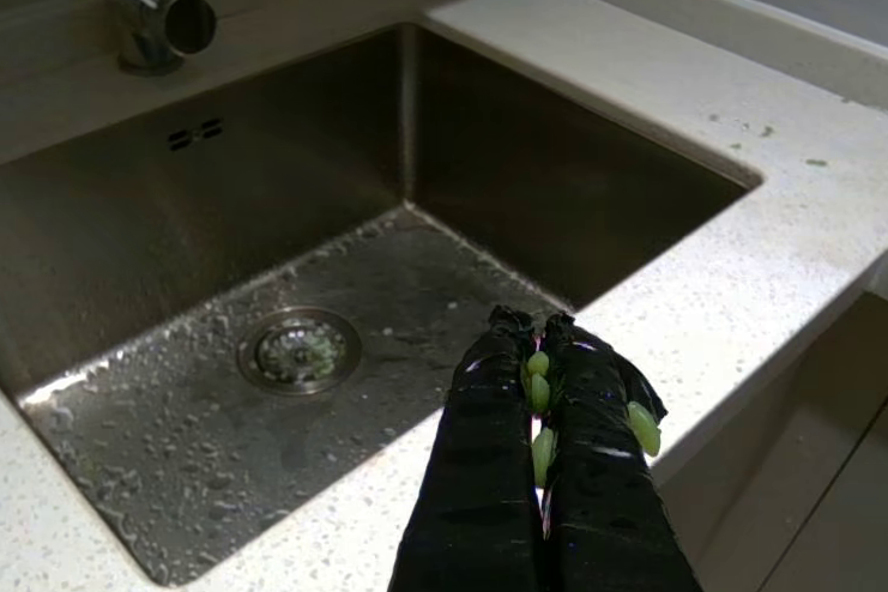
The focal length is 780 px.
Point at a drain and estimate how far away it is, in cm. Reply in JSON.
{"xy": [300, 349], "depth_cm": 72.9}
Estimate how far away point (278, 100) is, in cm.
69.4
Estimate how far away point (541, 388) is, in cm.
12.1
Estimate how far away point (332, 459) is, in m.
0.649
